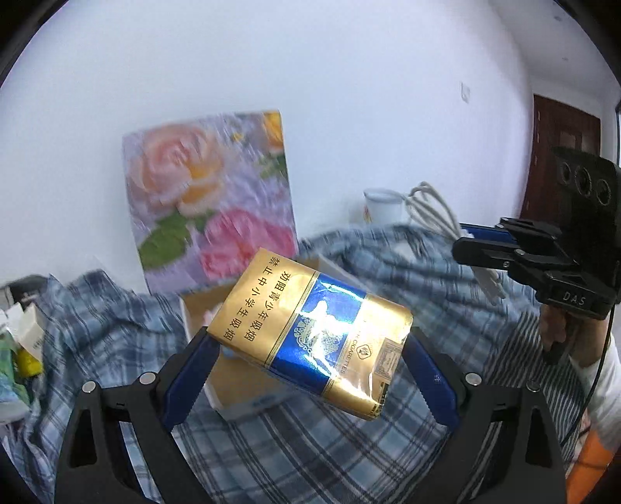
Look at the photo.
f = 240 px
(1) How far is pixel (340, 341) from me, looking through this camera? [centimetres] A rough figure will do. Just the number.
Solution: 10
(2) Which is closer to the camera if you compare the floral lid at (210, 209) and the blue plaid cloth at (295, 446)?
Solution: blue plaid cloth
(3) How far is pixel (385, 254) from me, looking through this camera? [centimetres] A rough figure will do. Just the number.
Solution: 43
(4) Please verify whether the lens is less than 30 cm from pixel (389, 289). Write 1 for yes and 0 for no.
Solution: 0
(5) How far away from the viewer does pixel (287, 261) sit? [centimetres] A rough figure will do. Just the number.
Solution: 12
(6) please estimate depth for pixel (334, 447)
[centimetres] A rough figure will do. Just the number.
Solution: 18
